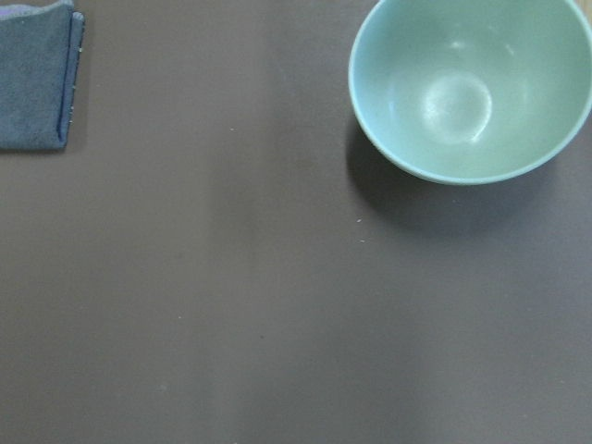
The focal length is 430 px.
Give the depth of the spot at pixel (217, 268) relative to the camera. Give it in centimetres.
30.3cm

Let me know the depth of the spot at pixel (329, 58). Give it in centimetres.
30.9cm

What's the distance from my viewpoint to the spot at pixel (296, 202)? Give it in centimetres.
29.9cm

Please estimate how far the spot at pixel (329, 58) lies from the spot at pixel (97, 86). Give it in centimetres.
18.5cm

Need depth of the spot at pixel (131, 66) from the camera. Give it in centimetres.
33.6cm

